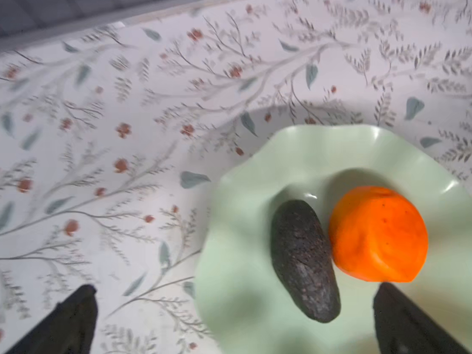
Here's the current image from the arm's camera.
(1) Working right-to-left across the frame, which of the orange at pixel x=377, y=230 and the avocado gets handled last, the avocado or the orange at pixel x=377, y=230?
Solution: the avocado
(2) A speaker who always confuses left and right asks for 'the right one' of the avocado and the orange at pixel x=377, y=230 in this picture. Which do they actually want, the avocado or the orange at pixel x=377, y=230?
Solution: the avocado
